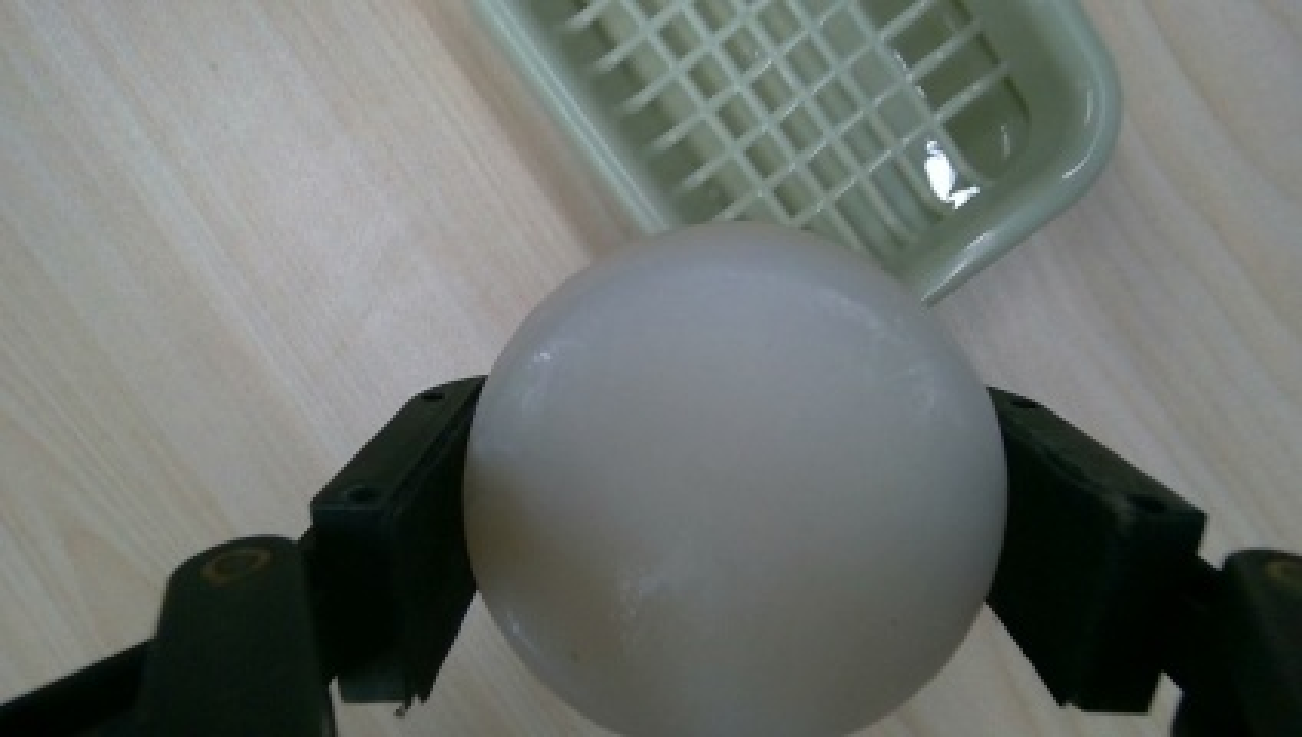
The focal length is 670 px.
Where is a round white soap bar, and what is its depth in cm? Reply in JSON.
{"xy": [735, 462], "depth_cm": 7.1}
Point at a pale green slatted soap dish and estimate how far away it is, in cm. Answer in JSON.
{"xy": [888, 124], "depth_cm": 13.7}
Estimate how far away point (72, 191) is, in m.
0.16
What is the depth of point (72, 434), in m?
0.17
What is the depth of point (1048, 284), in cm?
15.2
